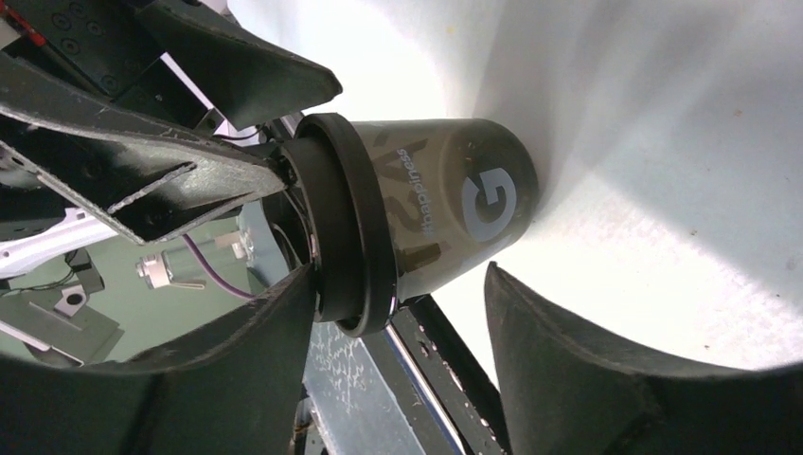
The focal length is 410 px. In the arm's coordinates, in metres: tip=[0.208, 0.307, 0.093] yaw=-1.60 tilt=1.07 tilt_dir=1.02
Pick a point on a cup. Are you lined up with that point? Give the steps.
Cup: pixel (445, 209)
Where the gripper would land if it went straight down: (400, 273)
Offset right in the image ~ 0.002 m
Offset up in the image ~ 0.022 m
Image right, in the arm's axes = (cos(yaw), sin(yaw)) = (cos(-1.60), sin(-1.60)) = (-0.029, -1.000)
Image up, in the arm's axes = (-sin(yaw), cos(yaw)) = (1.000, -0.029)
Move = offset right * image right + offset up * image up = 0.002 * (-0.029, -1.000) + 0.022 * (1.000, -0.029) = (0.022, -0.003) m
Target = tip + move = (0.208, 0.307) + (0.022, -0.003) = (0.230, 0.304) m
Length of the move = sqrt(0.022**2 + (-0.003)**2) = 0.022 m
Lined up (within 0.02 m)? 0.022 >= 0.02, so no
